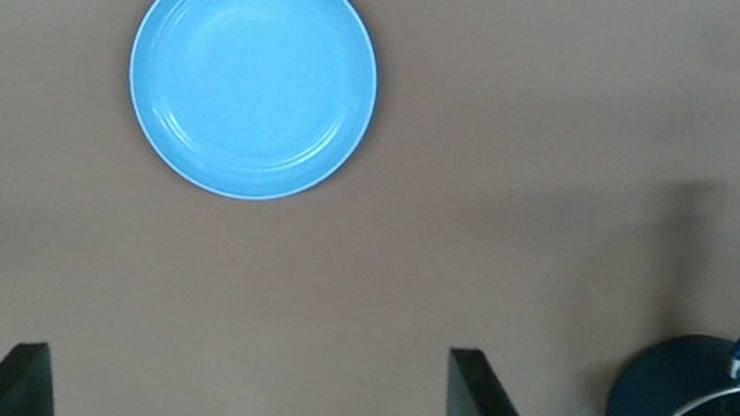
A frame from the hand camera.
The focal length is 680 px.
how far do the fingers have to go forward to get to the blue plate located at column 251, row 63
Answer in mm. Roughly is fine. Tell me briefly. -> Around 407 millimetres forward.
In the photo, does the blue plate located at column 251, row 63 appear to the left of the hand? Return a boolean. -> True
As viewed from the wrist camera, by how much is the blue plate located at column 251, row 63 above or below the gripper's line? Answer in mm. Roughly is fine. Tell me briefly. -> You need 59 millimetres up.
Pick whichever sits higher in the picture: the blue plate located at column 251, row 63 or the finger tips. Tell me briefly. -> In the picture, the blue plate located at column 251, row 63 appears higher than the finger tips.
